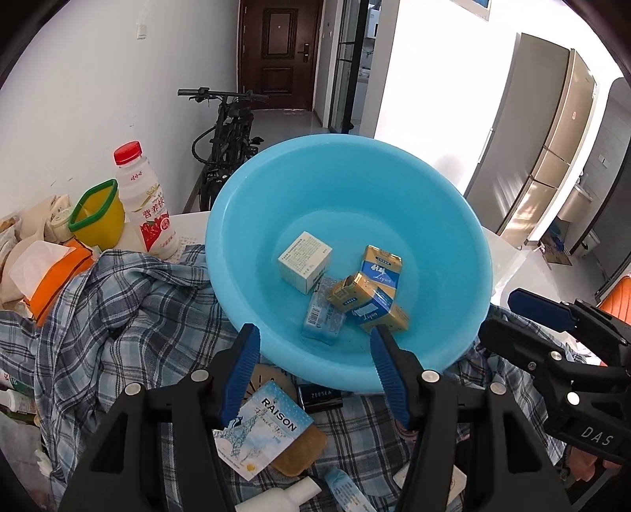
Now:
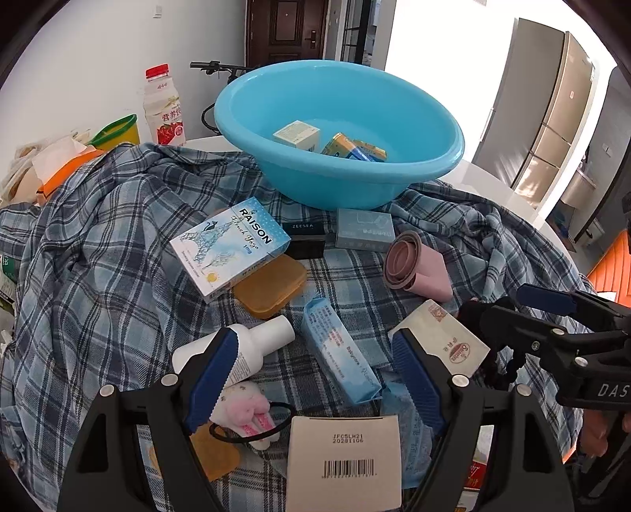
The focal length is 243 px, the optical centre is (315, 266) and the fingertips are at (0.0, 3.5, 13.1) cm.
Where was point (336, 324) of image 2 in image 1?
[355, 492]
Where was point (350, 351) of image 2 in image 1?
[364, 507]
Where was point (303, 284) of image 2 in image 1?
[325, 446]
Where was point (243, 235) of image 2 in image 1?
[270, 427]
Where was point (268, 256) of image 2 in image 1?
[295, 439]
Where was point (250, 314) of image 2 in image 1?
[283, 476]
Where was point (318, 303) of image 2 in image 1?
[341, 480]
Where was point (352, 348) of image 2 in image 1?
[366, 504]
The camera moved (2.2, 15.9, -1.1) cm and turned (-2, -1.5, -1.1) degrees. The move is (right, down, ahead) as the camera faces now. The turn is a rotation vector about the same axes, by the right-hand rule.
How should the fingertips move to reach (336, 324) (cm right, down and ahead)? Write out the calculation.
Match in image 1: (355, 492)
Lens distortion: too large to triangulate
Estimated depth ~ 16.0 cm
Right of the camera ~ 1.4 cm
Down from the camera ~ 4.0 cm
Offset = (right, down, depth) - fingertips = (1.4, 4.0, 16.0) - (0.0, 3.5, 13.1) = (1.4, 0.5, 2.9) cm
Would the fingertips close on that exact spot? no
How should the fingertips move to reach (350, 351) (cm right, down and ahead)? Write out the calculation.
Match in image 1: (364, 507)
Lens distortion: too large to triangulate
Estimated depth ~ 15.0 cm
Right of the camera ~ 2.3 cm
Down from the camera ~ 5.6 cm
Offset = (right, down, depth) - fingertips = (2.3, 5.6, 15.0) - (0.0, 3.5, 13.1) = (2.3, 2.1, 1.9) cm
Would the fingertips close on that exact spot? no
